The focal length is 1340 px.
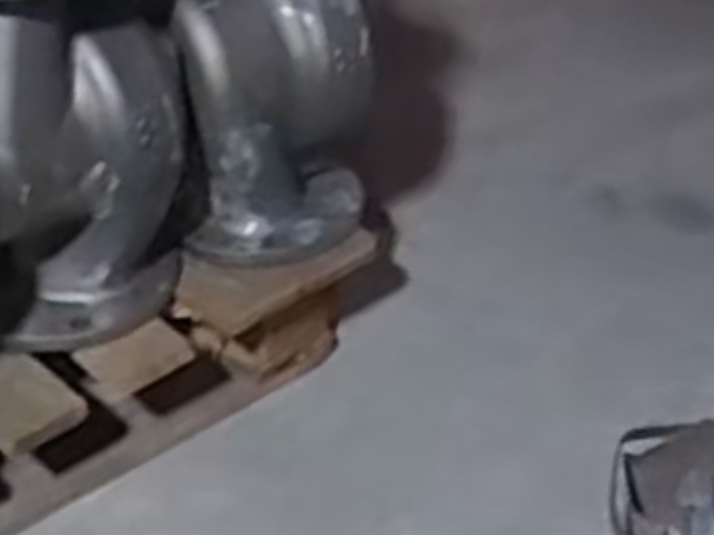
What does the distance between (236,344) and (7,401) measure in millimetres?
270

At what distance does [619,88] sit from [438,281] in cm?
48.3

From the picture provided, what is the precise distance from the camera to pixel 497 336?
1.452m

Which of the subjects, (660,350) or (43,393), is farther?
(660,350)

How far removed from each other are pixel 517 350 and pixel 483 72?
63.8 centimetres

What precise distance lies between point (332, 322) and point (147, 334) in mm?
301

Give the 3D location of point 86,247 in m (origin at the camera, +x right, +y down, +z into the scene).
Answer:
(-0.254, -0.019, 1.270)

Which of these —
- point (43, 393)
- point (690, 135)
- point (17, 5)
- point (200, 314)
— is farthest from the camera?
point (690, 135)

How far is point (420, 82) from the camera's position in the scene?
1.906 metres

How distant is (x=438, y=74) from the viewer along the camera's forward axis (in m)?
1.941

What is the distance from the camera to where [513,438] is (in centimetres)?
132.6

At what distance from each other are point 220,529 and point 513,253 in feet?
1.746

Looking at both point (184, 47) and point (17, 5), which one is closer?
point (17, 5)

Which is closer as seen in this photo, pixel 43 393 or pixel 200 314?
pixel 43 393

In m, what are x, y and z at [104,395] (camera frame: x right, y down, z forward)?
(-0.246, 0.125, 1.320)

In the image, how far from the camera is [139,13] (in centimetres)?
126.7

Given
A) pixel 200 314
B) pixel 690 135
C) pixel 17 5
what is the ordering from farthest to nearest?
pixel 690 135 > pixel 200 314 > pixel 17 5

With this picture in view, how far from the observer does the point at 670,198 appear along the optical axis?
1.673m

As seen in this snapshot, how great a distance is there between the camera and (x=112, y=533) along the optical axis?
1235mm

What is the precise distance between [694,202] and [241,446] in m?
0.685

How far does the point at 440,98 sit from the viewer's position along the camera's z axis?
1857 millimetres

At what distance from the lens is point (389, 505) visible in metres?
1.262

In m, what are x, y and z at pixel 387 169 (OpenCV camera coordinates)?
(0.040, -0.126, 1.721)
